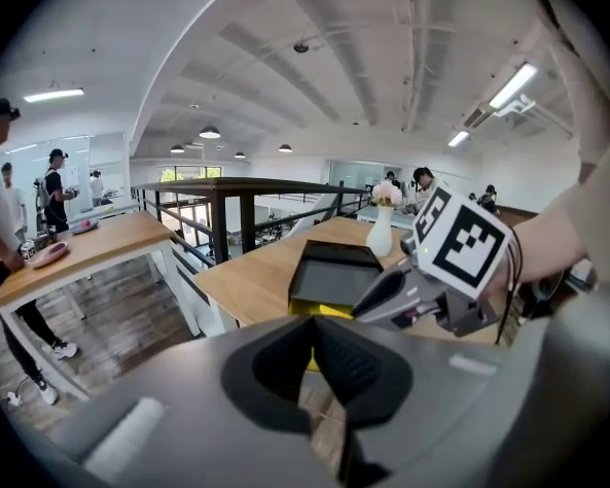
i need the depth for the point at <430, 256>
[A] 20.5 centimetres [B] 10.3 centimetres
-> [B]
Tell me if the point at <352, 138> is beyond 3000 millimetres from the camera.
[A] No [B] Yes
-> [B]
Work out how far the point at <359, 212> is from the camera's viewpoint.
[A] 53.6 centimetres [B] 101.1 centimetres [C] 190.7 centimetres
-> [C]
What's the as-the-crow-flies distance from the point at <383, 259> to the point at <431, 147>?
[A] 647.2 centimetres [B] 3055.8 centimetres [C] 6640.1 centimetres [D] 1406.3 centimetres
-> [A]
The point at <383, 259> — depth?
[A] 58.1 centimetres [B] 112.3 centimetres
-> [A]
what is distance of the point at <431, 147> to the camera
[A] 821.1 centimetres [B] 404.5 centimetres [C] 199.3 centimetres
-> [B]
